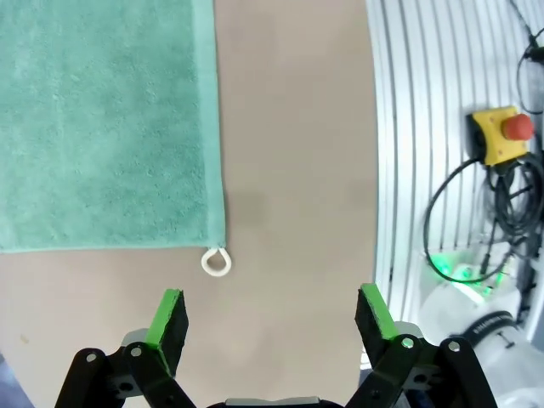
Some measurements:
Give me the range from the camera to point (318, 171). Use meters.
Depth: 0.279 m.

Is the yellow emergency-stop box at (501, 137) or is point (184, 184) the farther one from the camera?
The yellow emergency-stop box at (501, 137) is more distant.

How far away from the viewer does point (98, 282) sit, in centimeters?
That's 30.6 cm.

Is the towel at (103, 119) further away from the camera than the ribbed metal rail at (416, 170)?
No

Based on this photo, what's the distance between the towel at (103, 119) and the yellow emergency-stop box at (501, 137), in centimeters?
Roughly 50.0 cm in a straight line.

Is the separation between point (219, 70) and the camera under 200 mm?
No

